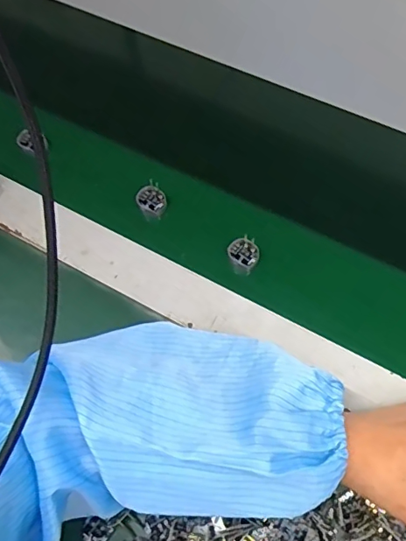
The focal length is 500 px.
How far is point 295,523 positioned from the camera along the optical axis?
333mm

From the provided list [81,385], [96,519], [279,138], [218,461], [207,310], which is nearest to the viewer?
[218,461]

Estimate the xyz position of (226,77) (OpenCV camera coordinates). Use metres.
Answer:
(0.028, -0.227, 0.595)

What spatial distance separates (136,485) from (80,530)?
0.093 metres

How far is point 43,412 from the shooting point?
0.311m

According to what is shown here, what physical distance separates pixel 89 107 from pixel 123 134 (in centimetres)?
7.1

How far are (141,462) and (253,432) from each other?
7.2cm

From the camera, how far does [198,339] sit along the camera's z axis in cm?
40.0

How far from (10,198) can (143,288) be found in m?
0.178

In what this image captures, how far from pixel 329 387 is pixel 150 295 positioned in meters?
0.183

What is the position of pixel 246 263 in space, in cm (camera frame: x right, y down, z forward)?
(4.0, -0.7, 45.9)

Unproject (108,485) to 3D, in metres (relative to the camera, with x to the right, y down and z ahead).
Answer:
(-0.060, 0.138, 0.325)

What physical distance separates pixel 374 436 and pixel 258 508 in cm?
9.2

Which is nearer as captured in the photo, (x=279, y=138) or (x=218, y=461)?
(x=218, y=461)

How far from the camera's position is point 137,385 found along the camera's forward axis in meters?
0.346

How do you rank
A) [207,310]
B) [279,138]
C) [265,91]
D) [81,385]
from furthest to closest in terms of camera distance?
1. [279,138]
2. [265,91]
3. [207,310]
4. [81,385]

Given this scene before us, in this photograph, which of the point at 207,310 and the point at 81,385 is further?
the point at 207,310

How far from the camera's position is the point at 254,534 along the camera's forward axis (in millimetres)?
336

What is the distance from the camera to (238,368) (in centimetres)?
36.3

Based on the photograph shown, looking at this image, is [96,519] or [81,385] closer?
[81,385]

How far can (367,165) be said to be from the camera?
32.64 inches

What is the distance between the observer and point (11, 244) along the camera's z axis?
511 mm

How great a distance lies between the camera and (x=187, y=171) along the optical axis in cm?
64.2
